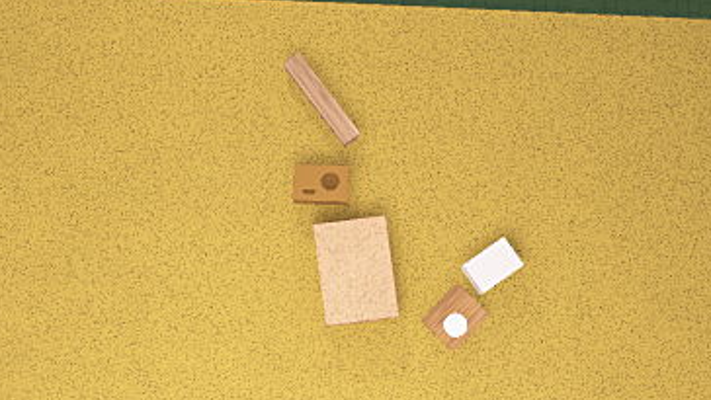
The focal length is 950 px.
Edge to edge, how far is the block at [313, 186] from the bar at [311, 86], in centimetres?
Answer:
2.7
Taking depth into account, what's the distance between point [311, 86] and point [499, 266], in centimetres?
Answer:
30.9
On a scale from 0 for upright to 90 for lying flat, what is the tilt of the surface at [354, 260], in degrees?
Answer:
90
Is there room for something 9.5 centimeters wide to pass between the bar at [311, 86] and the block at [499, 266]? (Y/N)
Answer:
Y
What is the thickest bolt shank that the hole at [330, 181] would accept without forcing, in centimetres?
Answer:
2.2
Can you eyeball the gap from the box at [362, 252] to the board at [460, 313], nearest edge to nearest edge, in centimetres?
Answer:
2.7
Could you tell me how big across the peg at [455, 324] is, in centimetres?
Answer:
2.7
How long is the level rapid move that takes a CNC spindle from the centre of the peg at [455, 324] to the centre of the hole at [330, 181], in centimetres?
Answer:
22.3
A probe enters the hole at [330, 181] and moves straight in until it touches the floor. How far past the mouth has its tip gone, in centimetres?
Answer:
1.3
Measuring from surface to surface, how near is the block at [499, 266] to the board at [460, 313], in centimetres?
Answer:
0.9
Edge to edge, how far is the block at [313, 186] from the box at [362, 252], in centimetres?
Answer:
2.3
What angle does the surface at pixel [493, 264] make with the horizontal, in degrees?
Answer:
0
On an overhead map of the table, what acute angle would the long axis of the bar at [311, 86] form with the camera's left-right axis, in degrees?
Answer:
53
